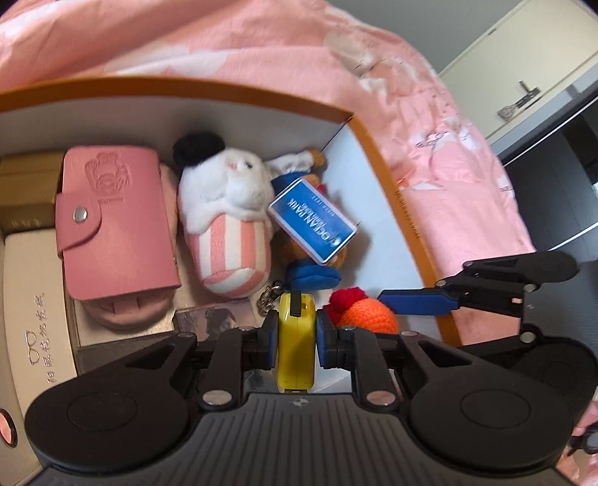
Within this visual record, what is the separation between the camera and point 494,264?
153mm

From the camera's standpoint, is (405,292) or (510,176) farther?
(510,176)

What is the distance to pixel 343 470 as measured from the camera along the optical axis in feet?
0.125

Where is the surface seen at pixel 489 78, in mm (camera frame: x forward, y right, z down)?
(1503, 1493, -1347)

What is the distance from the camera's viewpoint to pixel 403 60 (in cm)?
84.6

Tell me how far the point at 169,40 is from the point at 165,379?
1.136 feet

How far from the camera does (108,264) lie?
132 mm

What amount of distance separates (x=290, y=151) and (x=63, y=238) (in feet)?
0.656

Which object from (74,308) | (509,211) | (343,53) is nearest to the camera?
(74,308)

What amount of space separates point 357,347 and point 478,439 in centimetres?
5.5

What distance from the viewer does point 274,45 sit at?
29.5cm

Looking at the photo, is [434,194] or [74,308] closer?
[74,308]

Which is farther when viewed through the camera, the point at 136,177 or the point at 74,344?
the point at 136,177

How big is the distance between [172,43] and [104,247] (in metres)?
0.261

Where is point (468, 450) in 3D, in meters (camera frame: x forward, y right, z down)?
(0.036, 0.033, 0.039)

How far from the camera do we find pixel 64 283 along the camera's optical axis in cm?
13.1

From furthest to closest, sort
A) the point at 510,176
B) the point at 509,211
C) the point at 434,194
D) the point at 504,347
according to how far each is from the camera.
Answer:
the point at 510,176 → the point at 509,211 → the point at 434,194 → the point at 504,347

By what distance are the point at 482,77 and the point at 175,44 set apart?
2.379m

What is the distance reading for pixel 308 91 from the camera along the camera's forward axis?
0.916ft

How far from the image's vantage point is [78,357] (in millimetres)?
118

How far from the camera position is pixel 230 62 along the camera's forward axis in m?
0.238

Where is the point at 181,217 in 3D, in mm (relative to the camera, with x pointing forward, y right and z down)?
(188, -86, -24)

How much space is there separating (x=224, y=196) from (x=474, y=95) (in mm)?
2411
